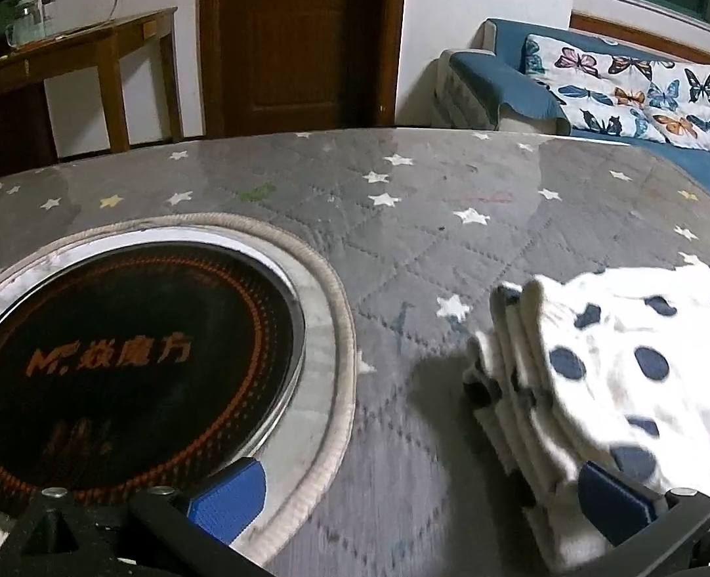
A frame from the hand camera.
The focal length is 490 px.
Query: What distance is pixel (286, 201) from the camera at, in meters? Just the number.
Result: 0.401
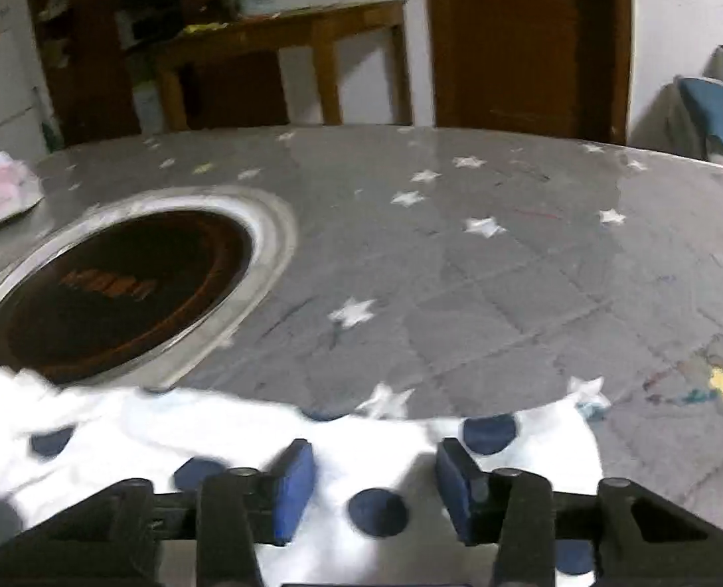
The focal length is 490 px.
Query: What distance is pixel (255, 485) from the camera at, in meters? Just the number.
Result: 0.096
